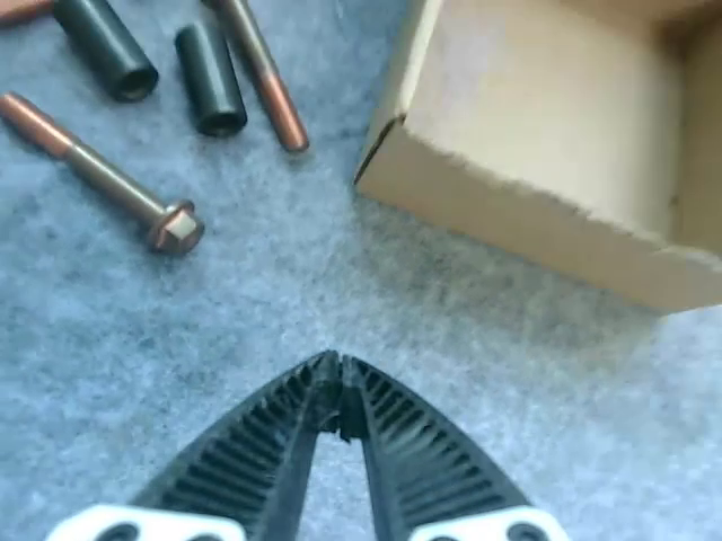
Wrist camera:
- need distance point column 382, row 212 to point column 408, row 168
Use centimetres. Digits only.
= 3.5
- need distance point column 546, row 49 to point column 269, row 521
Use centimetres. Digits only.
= 23.3
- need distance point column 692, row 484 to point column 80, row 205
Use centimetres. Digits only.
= 25.3
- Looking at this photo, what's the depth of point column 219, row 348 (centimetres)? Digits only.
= 16.6
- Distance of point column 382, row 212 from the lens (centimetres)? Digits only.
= 19.5
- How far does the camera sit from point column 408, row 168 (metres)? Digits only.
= 0.163
